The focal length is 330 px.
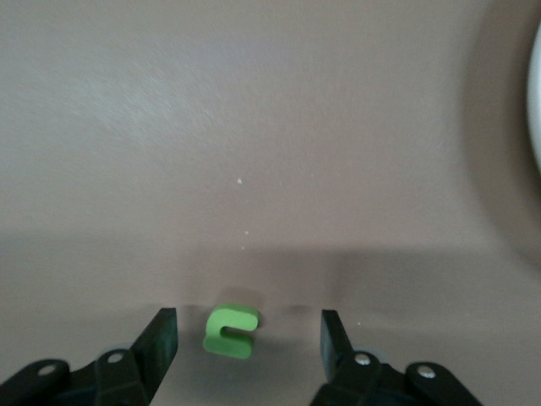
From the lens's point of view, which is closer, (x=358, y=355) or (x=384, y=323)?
(x=358, y=355)

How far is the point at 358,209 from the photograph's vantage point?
0.162 meters

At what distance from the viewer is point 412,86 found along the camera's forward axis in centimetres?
15.9

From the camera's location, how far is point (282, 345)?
164mm

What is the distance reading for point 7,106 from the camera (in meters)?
0.161

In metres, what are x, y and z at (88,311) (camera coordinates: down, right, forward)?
(0.054, -0.093, 0.164)

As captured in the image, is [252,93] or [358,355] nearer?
[358,355]

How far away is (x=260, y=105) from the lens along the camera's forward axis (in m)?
0.160

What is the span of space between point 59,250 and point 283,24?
15.8 centimetres

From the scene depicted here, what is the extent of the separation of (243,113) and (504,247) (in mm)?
145

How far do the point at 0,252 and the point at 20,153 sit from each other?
51mm

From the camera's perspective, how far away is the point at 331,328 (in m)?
0.133

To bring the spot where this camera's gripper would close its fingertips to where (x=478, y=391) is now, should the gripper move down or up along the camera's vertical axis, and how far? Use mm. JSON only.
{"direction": "down", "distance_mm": 35}

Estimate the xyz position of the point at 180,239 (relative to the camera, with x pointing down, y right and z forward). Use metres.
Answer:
(0.018, -0.046, 0.162)

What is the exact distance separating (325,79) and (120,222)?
0.124 meters

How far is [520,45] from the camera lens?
157 mm

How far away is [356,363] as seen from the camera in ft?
0.357

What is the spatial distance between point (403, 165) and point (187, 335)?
13.7 centimetres

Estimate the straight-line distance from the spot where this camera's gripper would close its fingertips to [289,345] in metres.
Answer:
0.022

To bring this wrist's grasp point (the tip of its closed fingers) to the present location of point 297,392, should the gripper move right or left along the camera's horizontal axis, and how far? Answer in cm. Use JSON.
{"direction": "right", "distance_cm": 2.4}

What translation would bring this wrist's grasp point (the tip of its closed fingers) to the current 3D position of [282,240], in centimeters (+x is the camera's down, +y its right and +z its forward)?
(-4.2, 1.6, -0.2)

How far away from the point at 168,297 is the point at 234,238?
45 millimetres

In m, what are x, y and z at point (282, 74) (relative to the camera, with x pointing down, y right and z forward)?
(-0.063, 0.005, 0.160)

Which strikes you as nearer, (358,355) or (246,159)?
(358,355)

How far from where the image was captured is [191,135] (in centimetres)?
16.1
